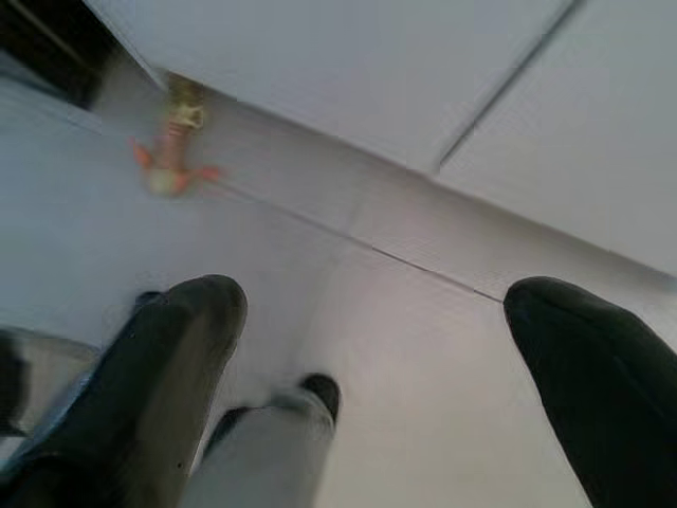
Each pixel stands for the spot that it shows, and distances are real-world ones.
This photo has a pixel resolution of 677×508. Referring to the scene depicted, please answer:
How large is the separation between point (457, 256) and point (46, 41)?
65.3 centimetres

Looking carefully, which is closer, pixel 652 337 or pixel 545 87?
pixel 652 337

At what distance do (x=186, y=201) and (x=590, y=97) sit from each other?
556 mm

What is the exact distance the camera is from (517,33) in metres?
0.266

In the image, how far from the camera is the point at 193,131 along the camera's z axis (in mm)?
667

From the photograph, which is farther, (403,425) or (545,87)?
(403,425)

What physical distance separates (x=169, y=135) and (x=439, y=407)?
0.581 meters

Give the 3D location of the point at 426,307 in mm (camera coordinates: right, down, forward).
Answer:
(138, 92, 674)

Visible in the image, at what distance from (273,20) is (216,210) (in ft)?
1.167

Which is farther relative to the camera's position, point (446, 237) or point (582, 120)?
point (446, 237)

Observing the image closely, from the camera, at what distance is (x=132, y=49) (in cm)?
55.6

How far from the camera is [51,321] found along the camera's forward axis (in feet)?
2.131

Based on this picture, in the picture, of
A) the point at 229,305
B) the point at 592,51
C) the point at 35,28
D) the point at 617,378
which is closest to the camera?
the point at 617,378

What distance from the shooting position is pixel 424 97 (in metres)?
0.380

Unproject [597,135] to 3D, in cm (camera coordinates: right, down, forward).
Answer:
(19.7, -8.7, 32.6)

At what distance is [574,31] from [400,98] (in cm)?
17.1

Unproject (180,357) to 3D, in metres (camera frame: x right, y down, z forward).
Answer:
(-0.025, 0.017, 0.067)

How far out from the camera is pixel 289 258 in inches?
26.34

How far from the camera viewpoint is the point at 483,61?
30.3cm

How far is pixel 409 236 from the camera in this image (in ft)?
2.242

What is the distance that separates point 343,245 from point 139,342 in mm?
612

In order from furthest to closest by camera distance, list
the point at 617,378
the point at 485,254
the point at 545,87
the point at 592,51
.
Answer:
the point at 485,254, the point at 545,87, the point at 592,51, the point at 617,378

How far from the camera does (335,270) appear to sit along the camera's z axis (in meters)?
0.672
